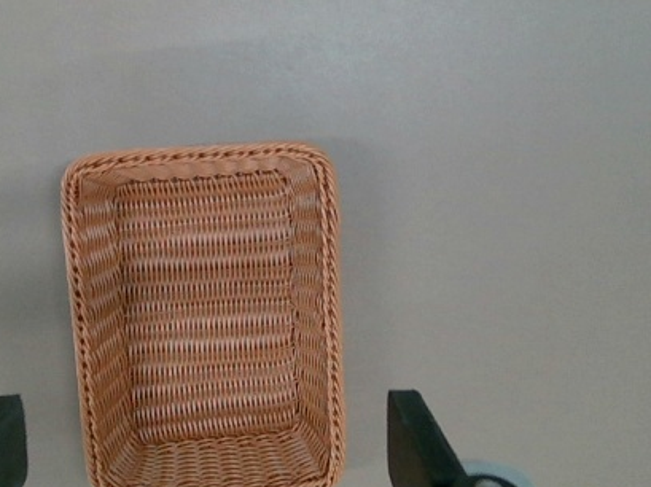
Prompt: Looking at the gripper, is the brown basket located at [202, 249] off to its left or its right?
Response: Left

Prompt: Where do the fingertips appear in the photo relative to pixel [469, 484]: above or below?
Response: Above

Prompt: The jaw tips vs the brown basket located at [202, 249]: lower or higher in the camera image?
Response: Lower

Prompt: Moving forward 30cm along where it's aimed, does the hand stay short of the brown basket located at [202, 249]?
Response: Yes

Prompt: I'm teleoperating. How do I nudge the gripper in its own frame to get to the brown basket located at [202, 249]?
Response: Left by 2.9cm / down by 6.1cm / forward by 44.4cm

